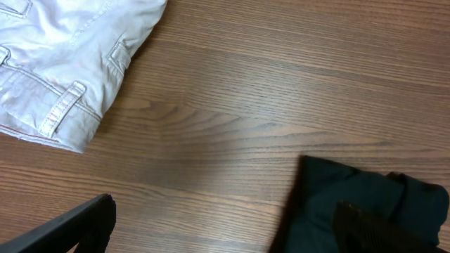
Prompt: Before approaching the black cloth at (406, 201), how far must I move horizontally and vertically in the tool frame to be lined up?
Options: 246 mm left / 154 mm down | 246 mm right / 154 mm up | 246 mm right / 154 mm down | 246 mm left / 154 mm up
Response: 246 mm right / 154 mm down

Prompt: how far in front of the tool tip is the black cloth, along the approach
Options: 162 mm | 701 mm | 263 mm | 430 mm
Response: 162 mm

